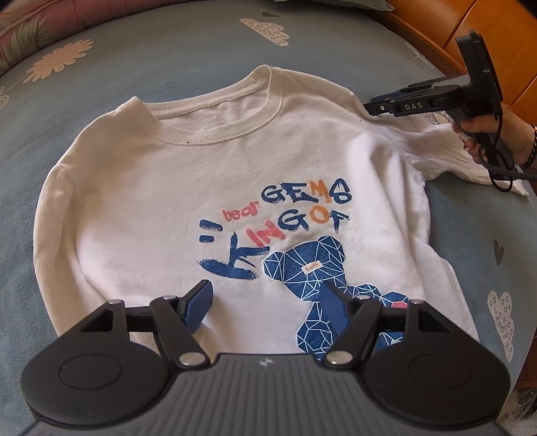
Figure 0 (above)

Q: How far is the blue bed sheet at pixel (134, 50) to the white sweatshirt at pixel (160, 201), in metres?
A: About 0.288 metres
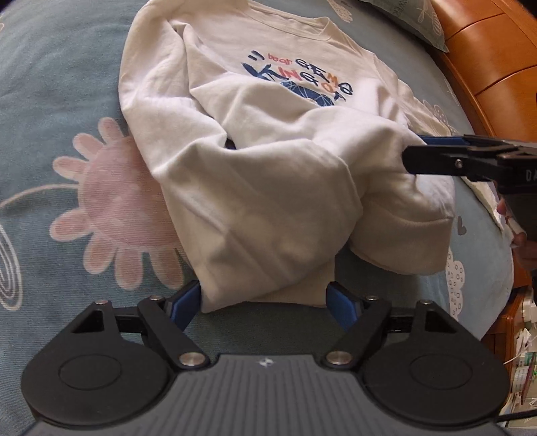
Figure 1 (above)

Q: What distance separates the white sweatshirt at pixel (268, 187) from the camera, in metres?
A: About 0.117 metres
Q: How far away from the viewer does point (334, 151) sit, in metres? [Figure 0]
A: About 0.243 metres
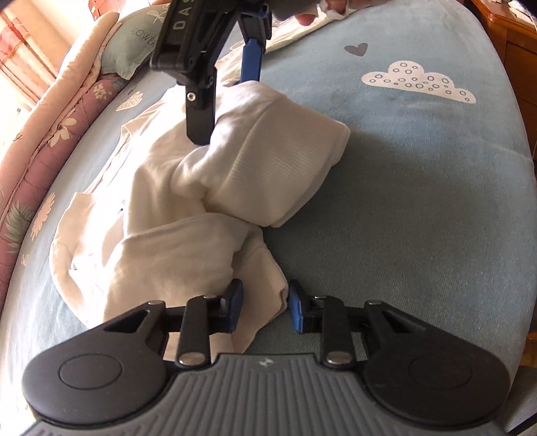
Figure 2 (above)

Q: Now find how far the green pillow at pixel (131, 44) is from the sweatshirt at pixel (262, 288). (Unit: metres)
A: About 0.849 metres
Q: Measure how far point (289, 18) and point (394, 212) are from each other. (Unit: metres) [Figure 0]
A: About 0.491 metres
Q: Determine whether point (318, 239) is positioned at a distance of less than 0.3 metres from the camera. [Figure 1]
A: Yes
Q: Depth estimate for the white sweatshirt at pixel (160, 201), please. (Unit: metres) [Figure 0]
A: About 0.189 metres
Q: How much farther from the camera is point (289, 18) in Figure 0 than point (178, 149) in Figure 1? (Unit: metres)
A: 0.269 metres
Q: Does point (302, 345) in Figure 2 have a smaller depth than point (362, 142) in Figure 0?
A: Yes
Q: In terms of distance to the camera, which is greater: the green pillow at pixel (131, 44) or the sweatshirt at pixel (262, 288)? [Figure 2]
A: The green pillow
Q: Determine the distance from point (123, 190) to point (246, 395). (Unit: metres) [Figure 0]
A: About 0.193 metres
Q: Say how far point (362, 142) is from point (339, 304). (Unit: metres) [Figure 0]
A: About 0.201 metres
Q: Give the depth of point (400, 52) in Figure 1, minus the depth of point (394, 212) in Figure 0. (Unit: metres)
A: 0.252 metres
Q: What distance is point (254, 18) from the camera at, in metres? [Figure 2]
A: About 0.148 metres
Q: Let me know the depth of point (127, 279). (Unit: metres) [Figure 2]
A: About 0.126 metres
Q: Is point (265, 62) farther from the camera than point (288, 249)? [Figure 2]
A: Yes
